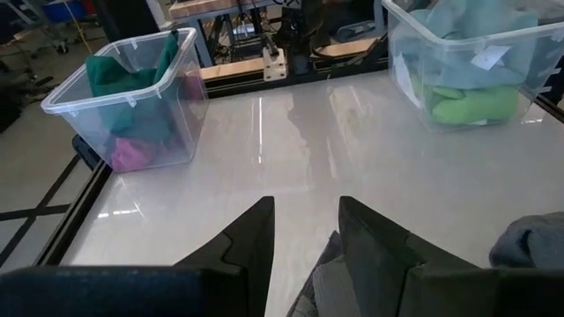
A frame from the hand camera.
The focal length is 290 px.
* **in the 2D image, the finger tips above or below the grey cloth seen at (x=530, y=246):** above
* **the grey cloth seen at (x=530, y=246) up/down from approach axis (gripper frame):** down by 7.5 centimeters
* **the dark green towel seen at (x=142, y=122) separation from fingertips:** 39.1 centimeters
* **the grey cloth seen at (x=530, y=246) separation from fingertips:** 20.3 centimeters
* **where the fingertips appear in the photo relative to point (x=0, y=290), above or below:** above
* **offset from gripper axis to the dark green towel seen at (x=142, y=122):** left by 22.2 centimeters; down by 3.6 centimeters
